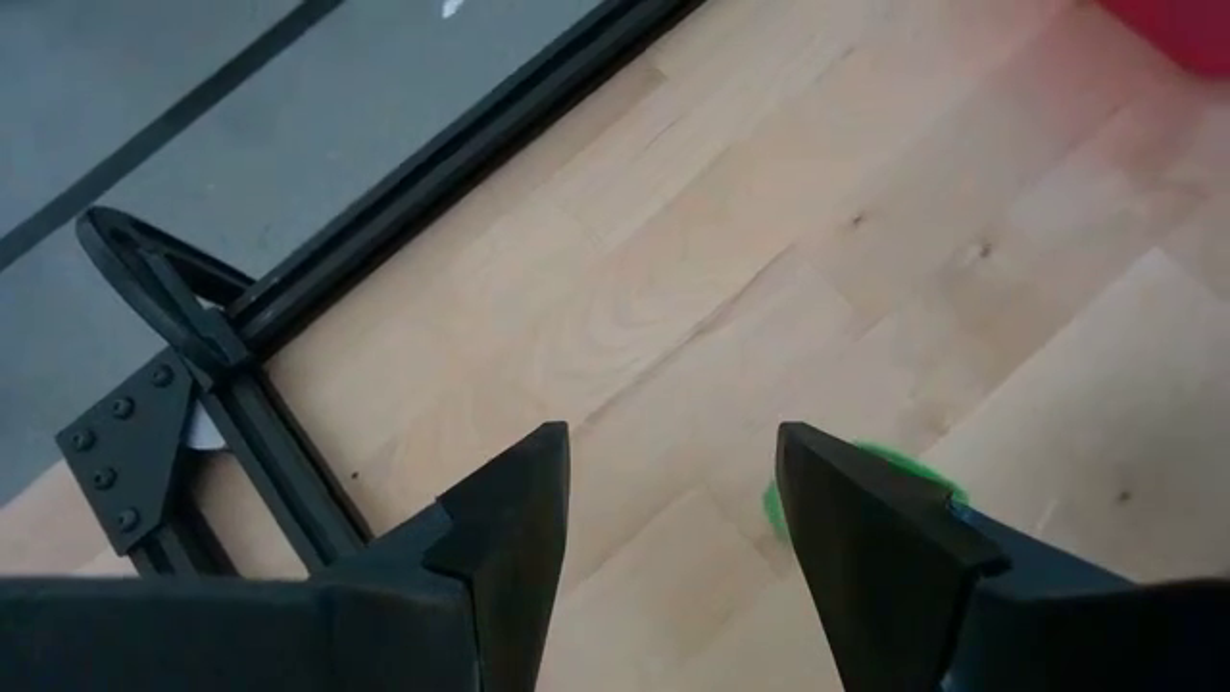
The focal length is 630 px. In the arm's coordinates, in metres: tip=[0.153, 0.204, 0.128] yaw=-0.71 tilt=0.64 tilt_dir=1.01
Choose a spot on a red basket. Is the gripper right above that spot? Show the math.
Red basket: at (1184, 37)
Going straight down, the gripper lands at: (686, 501)
Gap right in the image ~ 0.203 m
Gap up in the image ~ 0.176 m
Image right, in the arm's axes = (cos(yaw), sin(yaw)) = (cos(-0.71), sin(-0.71)) = (0.758, -0.652)
Image up, in the arm's axes = (-sin(yaw), cos(yaw)) = (0.652, 0.758)
Move = gap right * image right + gap up * image up = 0.203 * (0.758, -0.652) + 0.176 * (0.652, 0.758) = (0.269, 0.001) m
Goal = tip + move = (0.153, 0.204) + (0.269, 0.001) = (0.422, 0.205) m
Length of the move = sqrt(0.269**2 + 0.001**2) = 0.269 m
Lined up (within 0.02 m)? 0.269 >= 0.02, so no
